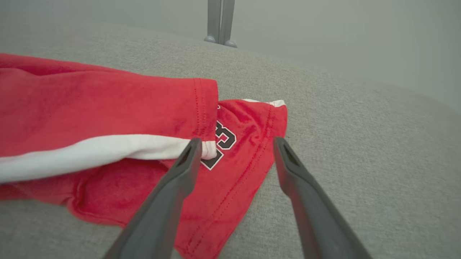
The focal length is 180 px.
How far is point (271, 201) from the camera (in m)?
0.135
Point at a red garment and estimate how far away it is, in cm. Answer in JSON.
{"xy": [90, 115], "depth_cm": 11.2}
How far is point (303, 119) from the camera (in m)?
0.197
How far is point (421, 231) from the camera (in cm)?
13.9
